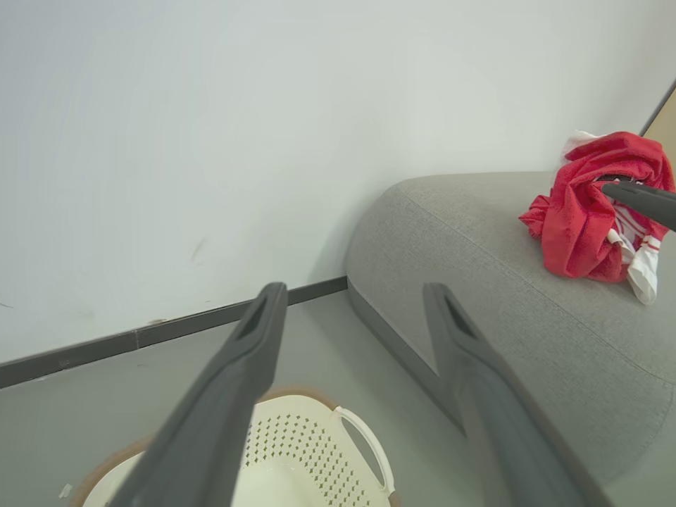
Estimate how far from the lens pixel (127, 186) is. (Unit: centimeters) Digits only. 42.7
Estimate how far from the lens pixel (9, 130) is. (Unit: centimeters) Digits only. 33.3
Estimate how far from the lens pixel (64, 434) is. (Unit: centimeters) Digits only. 46.2
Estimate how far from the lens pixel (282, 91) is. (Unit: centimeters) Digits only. 45.4
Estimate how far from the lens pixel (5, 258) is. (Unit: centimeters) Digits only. 40.1
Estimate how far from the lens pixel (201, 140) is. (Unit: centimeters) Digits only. 44.0
